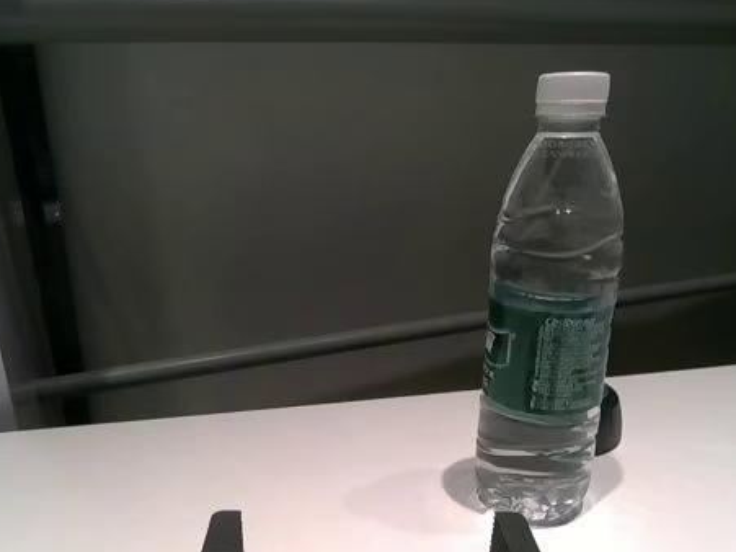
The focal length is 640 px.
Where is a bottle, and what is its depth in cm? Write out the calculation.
Position in the image: (558, 231)
Edge pixels: (535, 525), (570, 72)
Size in pixels = √((570 − 535)² + (525 − 72)²) = 454 px
Physical size ≈ 21.4 cm
Depth = focal length × physical size / size in pixels = 640 × 21.4 / 454 = 30.2 cm
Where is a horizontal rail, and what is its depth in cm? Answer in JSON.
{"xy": [98, 381], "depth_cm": 67.6}
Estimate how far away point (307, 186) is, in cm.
85.2
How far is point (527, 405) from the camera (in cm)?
30.7
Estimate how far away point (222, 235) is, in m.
0.842
